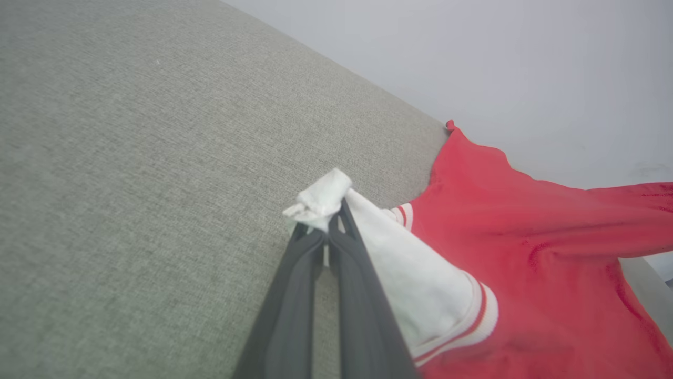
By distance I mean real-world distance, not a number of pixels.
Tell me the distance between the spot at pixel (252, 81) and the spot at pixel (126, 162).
~13.4 centimeters
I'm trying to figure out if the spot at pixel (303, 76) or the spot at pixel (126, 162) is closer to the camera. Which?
the spot at pixel (126, 162)
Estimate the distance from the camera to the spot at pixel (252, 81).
~23.5 centimeters
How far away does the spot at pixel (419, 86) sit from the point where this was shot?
~58.4 centimeters
